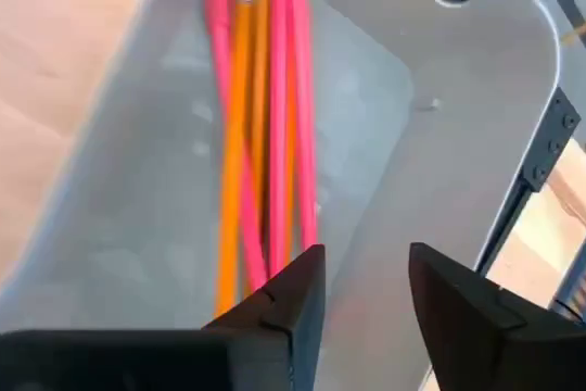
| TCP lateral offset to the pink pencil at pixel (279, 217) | Left: 3.5cm. |
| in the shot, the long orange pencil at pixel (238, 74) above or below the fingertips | Above. |
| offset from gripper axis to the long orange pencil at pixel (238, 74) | Left: 5.1cm and up: 5.2cm. |
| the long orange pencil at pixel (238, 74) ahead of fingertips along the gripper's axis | 6.4cm. |
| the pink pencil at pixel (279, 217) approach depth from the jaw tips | 5.3cm. |
